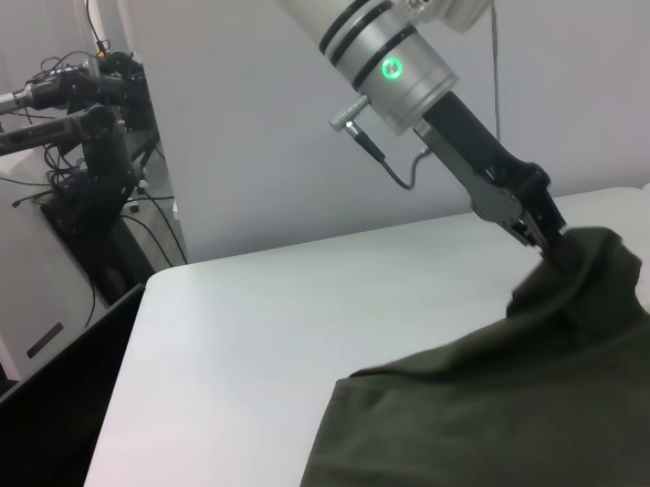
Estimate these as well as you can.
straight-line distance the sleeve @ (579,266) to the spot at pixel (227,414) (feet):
0.9
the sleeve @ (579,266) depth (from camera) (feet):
1.7
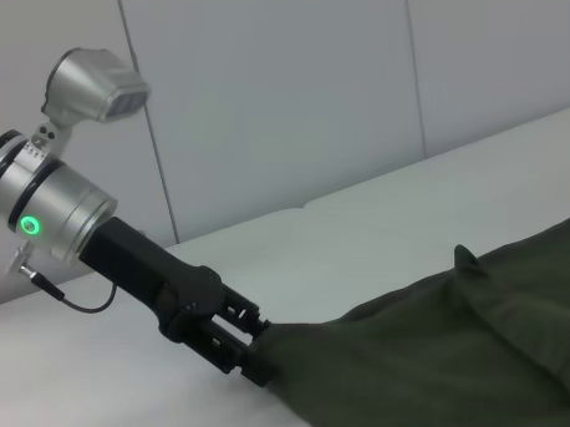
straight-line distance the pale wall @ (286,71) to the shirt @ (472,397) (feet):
1.9
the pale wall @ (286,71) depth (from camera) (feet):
3.1
